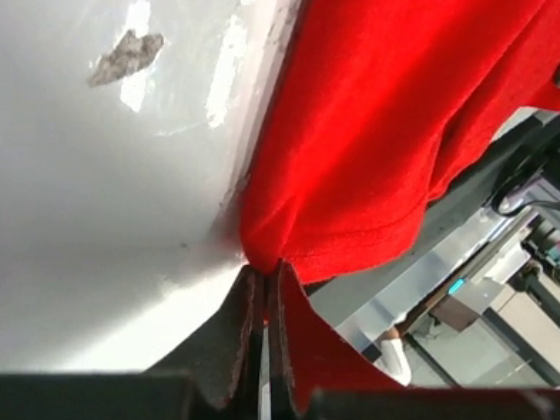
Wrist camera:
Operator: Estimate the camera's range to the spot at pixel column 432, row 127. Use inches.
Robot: 5.7in
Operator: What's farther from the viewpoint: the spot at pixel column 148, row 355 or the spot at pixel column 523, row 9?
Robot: the spot at pixel column 148, row 355
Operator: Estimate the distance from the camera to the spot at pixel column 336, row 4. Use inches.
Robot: 3.7in
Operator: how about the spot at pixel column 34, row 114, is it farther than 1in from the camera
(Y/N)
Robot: Y
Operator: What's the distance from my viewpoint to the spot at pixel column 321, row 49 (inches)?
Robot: 3.9in
